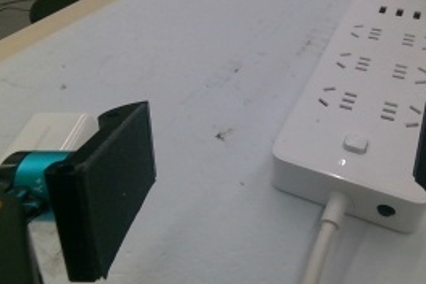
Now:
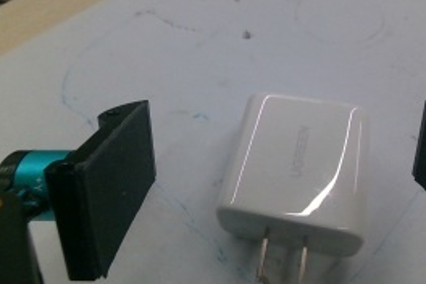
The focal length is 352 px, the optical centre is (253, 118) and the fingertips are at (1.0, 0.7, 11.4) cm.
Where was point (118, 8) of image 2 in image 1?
out of view
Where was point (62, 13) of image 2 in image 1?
out of view
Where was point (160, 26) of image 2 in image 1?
[7, 88]
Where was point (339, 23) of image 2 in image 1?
[124, 73]
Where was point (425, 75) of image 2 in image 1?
[162, 95]
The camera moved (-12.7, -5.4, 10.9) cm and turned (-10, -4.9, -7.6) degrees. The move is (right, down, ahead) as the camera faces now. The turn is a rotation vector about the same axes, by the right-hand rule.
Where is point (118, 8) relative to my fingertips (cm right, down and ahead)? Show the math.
Same point in image 1: out of view, so can't triangulate
Depth ≈ 21.4 cm
Right of the camera = (x - centre x) * depth / focal length = (118 - 253) * 21.4 / 352 = -8.2 cm
Down from the camera = (y - centre y) * depth / focal length = (8 - 118) * 21.4 / 352 = -6.7 cm
Offset = (right, down, depth) - fingertips = (-8.2, -6.7, 21.4) - (1.0, 0.7, 11.4) = (-9.2, -7.4, 10.0) cm
Between the fingers? no
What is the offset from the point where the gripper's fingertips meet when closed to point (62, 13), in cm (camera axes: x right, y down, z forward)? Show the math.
Same point in image 1: out of view, so can't triangulate
Depth ≈ 22.5 cm
Right of the camera ≈ -12.4 cm
Down from the camera ≈ -6.7 cm
Offset = (right, down, depth) - fingertips = (-12.4, -6.7, 22.5) - (1.0, 0.7, 11.4) = (-13.4, -7.4, 11.1) cm
Between the fingers? no
